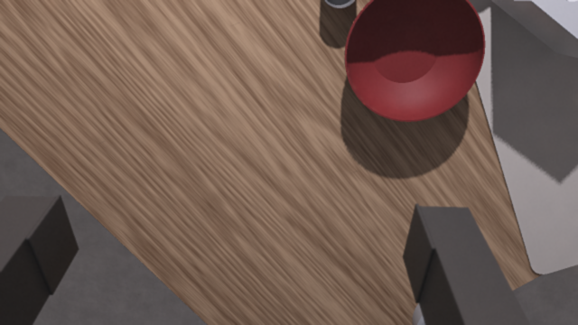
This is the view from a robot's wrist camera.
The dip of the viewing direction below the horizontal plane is 69°.
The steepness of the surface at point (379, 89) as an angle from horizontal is 37°.
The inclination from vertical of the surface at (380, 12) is 52°.
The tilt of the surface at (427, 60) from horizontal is 0°.
